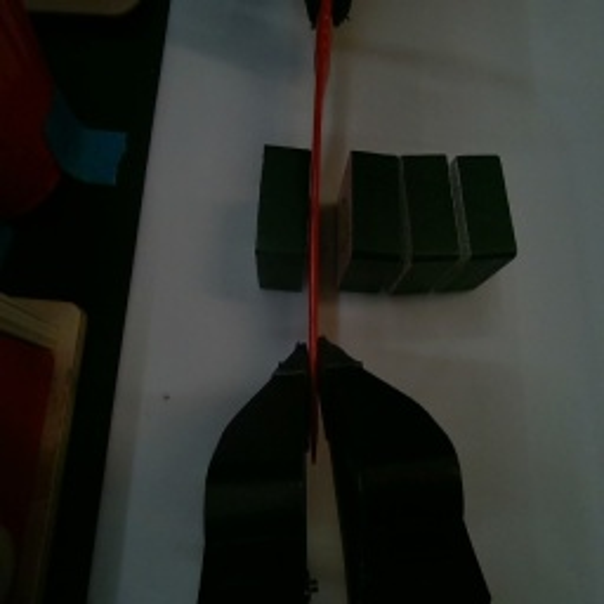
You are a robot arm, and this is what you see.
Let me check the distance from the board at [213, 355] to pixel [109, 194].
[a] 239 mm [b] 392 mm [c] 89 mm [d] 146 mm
c
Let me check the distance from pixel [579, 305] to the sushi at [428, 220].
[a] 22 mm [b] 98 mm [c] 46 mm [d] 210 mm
b
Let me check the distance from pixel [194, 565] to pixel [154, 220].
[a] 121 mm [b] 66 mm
a
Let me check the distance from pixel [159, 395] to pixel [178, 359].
14 mm
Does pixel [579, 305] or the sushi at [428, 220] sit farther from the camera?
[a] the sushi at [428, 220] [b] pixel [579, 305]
b
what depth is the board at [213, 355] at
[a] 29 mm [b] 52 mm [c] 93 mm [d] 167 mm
d
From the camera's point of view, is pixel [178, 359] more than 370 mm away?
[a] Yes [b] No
b
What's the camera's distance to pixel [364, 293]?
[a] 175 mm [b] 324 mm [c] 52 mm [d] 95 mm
a
